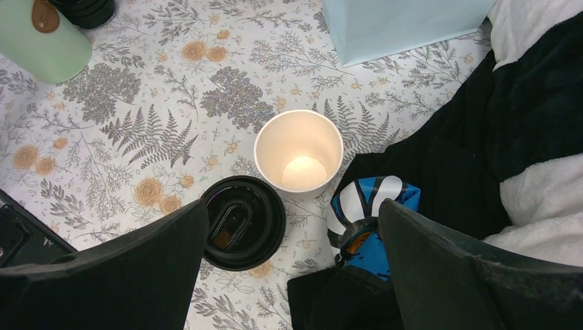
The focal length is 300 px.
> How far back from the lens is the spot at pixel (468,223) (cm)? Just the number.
31.1
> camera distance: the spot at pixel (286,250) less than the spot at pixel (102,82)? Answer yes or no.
yes
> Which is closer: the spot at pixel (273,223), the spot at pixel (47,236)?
spot at pixel (273,223)
